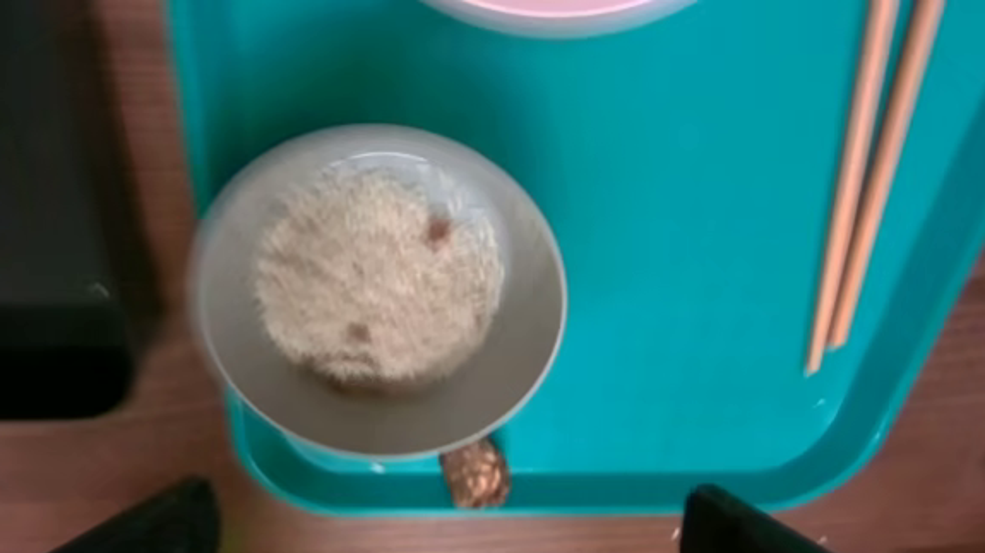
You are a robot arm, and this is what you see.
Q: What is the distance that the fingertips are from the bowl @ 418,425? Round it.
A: 5 inches
